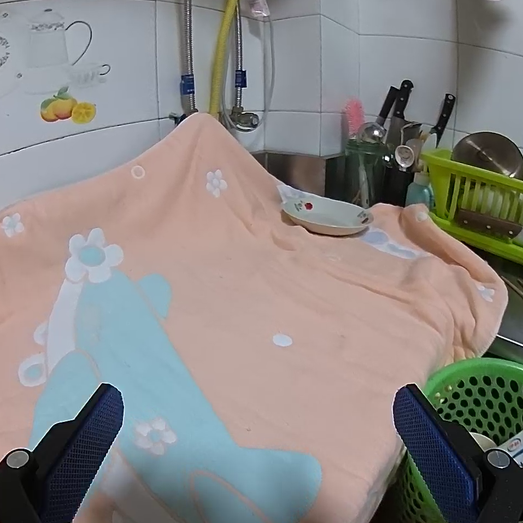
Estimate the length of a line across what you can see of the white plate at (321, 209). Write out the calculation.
True size: about 17.9 cm
Edges: (282, 207), (368, 225)
Size in the image = sqrt((368 - 282)^2 + (225 - 207)^2) = 88 px
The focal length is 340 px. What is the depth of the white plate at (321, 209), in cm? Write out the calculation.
Distance = focal length * true size / size in the image = 340 * 17.9 / 88 = 69.2 cm
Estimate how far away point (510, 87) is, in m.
0.54
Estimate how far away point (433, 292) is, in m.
0.41
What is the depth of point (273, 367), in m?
0.33
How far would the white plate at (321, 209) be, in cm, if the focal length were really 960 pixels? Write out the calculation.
Distance = focal length * true size / size in the image = 960 * 17.9 / 88 = 195.3 cm
